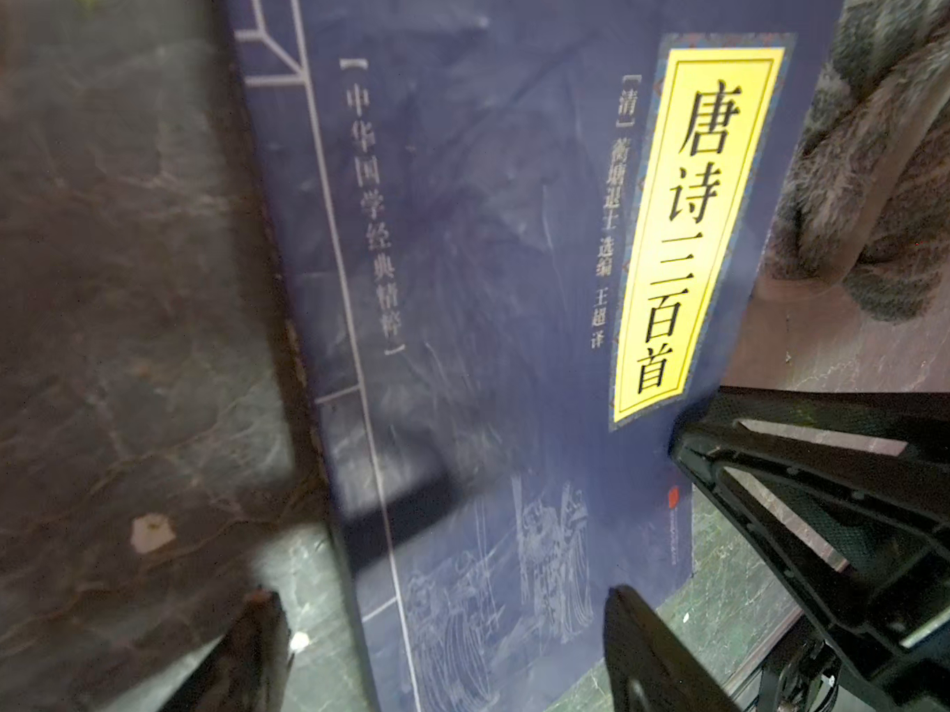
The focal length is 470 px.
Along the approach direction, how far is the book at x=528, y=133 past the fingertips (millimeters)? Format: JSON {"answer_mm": 40}
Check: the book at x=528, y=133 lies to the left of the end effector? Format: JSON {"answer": false}
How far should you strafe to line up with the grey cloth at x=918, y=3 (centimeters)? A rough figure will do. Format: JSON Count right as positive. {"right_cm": 15}
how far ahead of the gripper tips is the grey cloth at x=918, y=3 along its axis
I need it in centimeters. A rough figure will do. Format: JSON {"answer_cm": 12}
